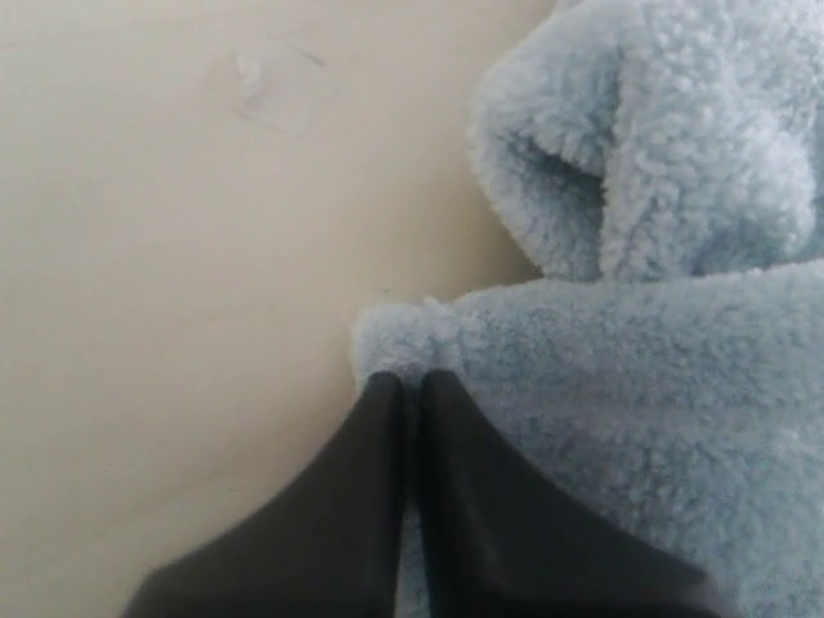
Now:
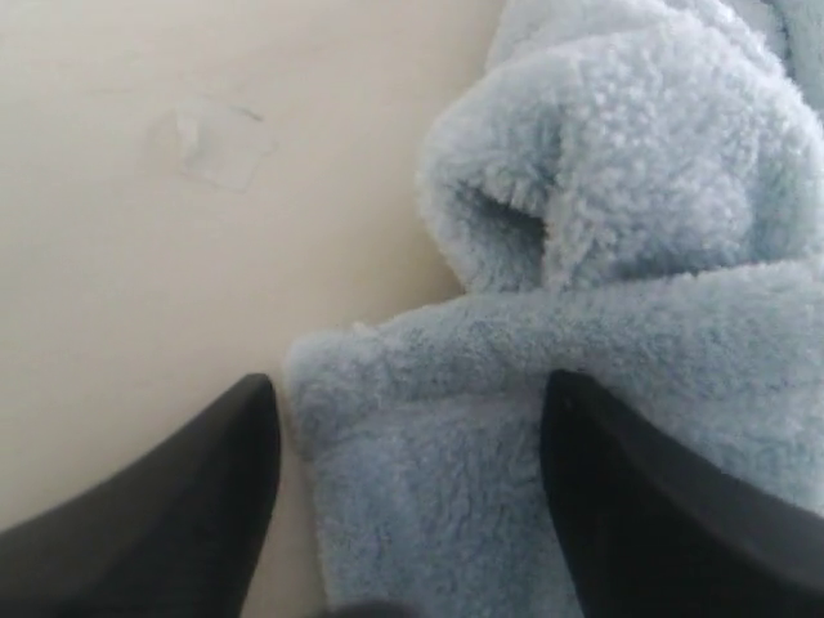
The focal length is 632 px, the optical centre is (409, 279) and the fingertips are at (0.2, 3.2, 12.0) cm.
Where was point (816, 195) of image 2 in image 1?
out of view
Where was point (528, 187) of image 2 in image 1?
[580, 138]
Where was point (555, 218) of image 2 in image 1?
[613, 177]
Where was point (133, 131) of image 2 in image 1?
[195, 69]
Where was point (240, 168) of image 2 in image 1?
[296, 112]
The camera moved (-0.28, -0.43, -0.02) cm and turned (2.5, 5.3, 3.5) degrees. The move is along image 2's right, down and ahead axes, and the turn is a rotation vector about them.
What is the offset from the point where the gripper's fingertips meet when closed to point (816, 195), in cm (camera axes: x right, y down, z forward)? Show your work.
In image 1: out of view, so can't triangulate
Depth by eye ≈ 10.5 cm
Right of the camera = (x − centre x) × depth ÷ focal length = (816 − 409) × 10.5 ÷ 632 = 6.8 cm
Down from the camera = (y − centre y) × depth ÷ focal length = (195 − 279) × 10.5 ÷ 632 = -1.4 cm
Offset = (right, down, depth) − fingertips = (6.8, -1.4, 10.5) − (0.2, 3.2, 12.0) = (6.6, -4.6, -1.5) cm
Between the fingers? no
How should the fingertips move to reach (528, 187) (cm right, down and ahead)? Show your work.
In image 1: (580, 138)
Lens distortion: small
Without the rotation = (580, 138) rotated by (-2.5, -5.3, -3.5) degrees = (510, 161)
Parallax in y = 161 − 187 = -26 px
Pixels from centre = 161 − 279 = -118 px
Depth = (focal length × move down − pixels from centre × move ahead) ÷ parallax = (632 × (-0.43) − (-118) × (-0.02)) ÷ (-26) = (-271.76 − 2.36) ÷ (-26) = -274.12 ÷ (-26) = 10.5 cm
Right of the camera = (x − centre x) × depth ÷ focal length = (528 − 409) × 10.5 ÷ 632 = 2.0 cm
Down from the camera = (y − centre y) × depth ÷ focal length = (187 − 279) × 10.5 ÷ 632 = -1.5 cm
Offset = (right, down, depth) − fingertips = (2.0, -1.5, 10.5) − (0.2, 3.2, 12.0) = (1.8, -4.7, -1.5) cm
Between the fingers? no
